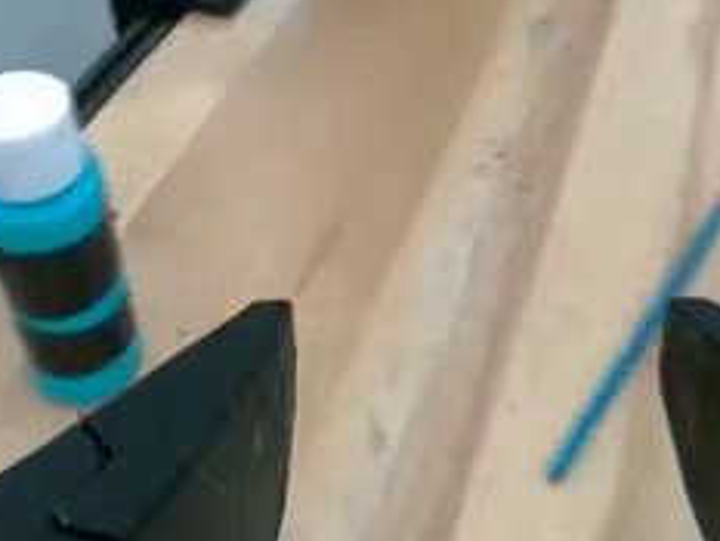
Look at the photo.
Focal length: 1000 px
How far into the scene is the teal bottle located at <44, 236>, counting from the camera? Use centimetres.

25.2 cm

how far away is the teal bottle located at <44, 236> from pixel <162, 230>
Use centimetres.

10.2 cm

Please tell me the depth of pixel <656, 319> as seen from the camera. Use centimetres.

32.0 cm

Of pixel <585, 205> and pixel <224, 78>, which is a longer way from the camera?

pixel <224, 78>

I need to know which is nearer the camera, pixel <625, 17> or pixel <162, 230>.

pixel <162, 230>

